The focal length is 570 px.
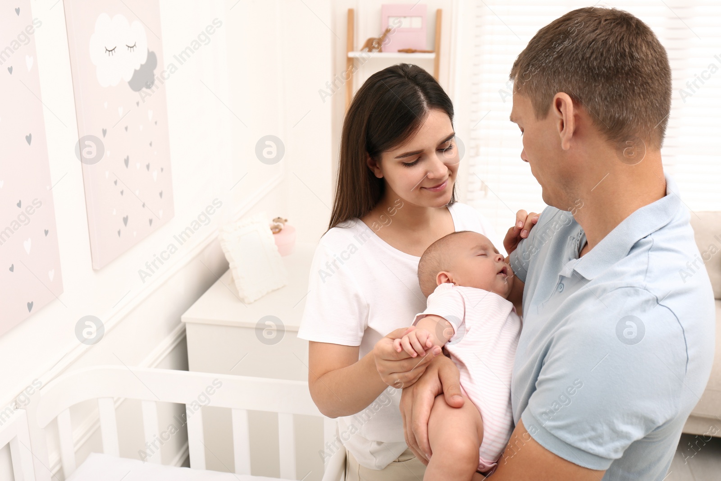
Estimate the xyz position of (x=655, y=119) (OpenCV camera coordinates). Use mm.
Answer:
(432, -177, 826)

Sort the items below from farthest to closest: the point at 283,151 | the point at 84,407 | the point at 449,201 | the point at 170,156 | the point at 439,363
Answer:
the point at 283,151
the point at 170,156
the point at 84,407
the point at 449,201
the point at 439,363

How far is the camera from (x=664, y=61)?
82 cm

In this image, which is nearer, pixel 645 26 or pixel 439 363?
pixel 645 26

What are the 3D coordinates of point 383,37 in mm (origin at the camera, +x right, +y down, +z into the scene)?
(140, -1226, 3420)

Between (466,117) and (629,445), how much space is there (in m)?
2.98

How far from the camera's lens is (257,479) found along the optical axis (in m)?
1.42

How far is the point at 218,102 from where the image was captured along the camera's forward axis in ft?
8.02

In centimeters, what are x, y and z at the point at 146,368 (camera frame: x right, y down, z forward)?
(-54, 33, 144)

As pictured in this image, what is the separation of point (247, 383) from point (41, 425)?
0.52 meters

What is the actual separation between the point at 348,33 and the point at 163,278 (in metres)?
2.09

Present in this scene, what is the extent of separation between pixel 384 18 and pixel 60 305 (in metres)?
2.62

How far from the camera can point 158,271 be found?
2.04 meters

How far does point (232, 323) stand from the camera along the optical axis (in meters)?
2.08

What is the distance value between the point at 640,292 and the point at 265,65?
2.61 meters

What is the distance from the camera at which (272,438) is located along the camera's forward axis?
213 centimetres

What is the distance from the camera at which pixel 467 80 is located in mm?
3527

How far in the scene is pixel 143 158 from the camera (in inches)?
73.9

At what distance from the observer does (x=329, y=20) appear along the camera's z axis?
11.1 feet

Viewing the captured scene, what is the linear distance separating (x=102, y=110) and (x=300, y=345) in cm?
103

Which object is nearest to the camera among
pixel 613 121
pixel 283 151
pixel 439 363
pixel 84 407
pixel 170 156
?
pixel 613 121
